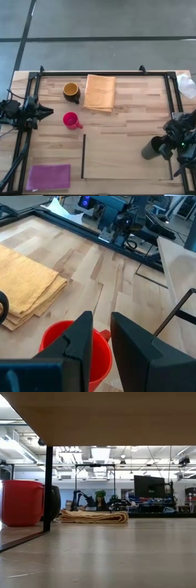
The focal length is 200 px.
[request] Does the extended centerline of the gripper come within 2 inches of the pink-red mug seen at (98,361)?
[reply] no
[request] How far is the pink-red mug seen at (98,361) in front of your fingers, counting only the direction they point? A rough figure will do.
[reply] approximately 3 inches
